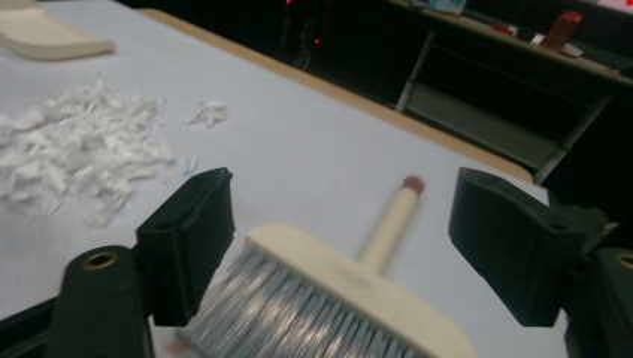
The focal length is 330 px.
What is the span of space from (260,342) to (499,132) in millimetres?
1663

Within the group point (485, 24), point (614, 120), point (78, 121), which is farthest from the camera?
point (614, 120)

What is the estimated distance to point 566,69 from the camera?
96.1 cm

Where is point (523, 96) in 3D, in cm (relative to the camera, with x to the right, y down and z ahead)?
(92.1, -36.7, 143.1)

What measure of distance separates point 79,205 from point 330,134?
0.858 feet

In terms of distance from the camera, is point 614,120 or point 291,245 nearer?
point 291,245

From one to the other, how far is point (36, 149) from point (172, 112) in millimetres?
128

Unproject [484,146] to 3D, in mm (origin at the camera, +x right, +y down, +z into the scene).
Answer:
(837, -158, 1606)

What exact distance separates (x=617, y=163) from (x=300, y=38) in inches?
64.78

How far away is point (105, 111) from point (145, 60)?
5.98 inches

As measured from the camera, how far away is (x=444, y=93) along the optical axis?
1593 mm

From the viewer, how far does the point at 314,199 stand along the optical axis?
0.299 metres

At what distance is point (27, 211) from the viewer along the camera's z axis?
21.8cm

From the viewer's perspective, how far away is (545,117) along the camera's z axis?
1.428 m

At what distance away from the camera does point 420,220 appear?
31.1cm

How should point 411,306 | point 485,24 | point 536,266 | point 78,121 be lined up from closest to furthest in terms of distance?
1. point 536,266
2. point 411,306
3. point 78,121
4. point 485,24

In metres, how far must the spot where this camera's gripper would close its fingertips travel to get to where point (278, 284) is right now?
0.131

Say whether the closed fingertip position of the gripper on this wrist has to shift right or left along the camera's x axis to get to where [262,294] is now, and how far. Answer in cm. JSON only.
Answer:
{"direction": "left", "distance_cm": 4.4}

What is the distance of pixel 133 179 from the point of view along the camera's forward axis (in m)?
0.264

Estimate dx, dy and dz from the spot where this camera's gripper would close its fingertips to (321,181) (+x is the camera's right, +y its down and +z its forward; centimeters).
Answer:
(-0.3, -0.4, 21.0)

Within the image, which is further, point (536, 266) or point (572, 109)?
point (572, 109)

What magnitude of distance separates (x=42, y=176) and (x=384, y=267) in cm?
26.8

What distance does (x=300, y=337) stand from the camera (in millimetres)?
195

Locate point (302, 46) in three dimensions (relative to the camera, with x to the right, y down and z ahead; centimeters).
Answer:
(-8.0, -77.9, 191.4)

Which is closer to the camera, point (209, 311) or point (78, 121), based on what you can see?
point (209, 311)

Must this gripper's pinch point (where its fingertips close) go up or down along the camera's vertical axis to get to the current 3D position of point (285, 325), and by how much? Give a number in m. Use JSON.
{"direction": "down", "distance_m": 0.084}

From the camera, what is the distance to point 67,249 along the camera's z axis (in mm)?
203
